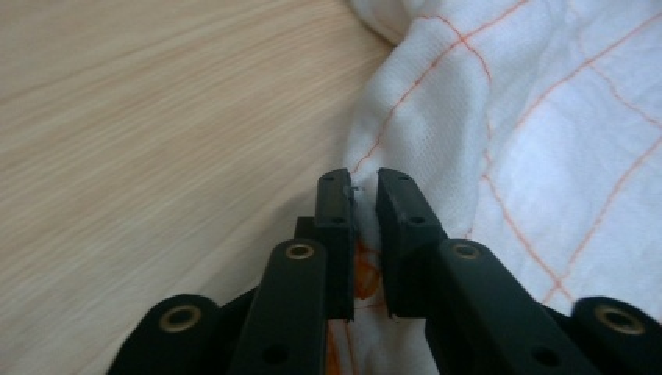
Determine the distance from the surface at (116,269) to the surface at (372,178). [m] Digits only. 0.085
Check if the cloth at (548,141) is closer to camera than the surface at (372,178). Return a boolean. False
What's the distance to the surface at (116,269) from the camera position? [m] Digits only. 0.104
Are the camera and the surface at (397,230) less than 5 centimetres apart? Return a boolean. False
